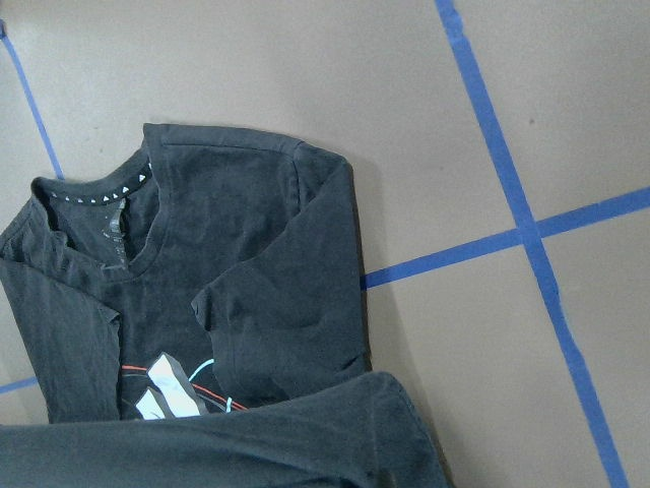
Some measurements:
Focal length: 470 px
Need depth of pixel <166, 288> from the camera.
From the viewpoint of this photo, pixel <166, 288> is 42.4cm away.

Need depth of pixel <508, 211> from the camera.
From the viewpoint of this photo, pixel <508, 211> is 26.7cm away.

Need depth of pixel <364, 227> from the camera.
From the viewpoint of this photo, pixel <364, 227> is 31.5cm away.

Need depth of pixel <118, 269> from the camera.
From the viewpoint of this photo, pixel <118, 269> is 45.4cm away.

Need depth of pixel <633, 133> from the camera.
From the viewpoint of this photo, pixel <633, 133> is 23.0cm away.

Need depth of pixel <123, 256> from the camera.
From the viewpoint of this photo, pixel <123, 256> is 44.5cm away.

